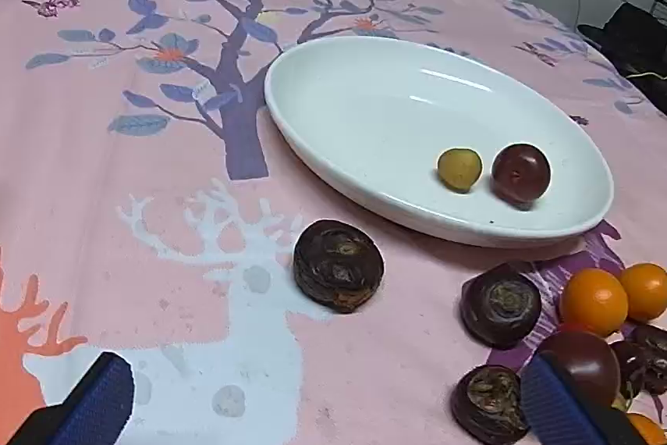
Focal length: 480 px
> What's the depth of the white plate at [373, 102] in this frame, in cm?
36.1 cm or so.
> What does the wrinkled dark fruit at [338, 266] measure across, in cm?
About 4.3 cm, judging by the image.
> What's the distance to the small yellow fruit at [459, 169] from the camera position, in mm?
It's roughly 285 mm from the lens.
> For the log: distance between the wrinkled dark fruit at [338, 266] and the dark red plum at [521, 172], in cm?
I get 14.1 cm.
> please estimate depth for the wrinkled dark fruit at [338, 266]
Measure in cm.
21.4 cm or so.
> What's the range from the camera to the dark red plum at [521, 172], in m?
Its depth is about 0.278 m.
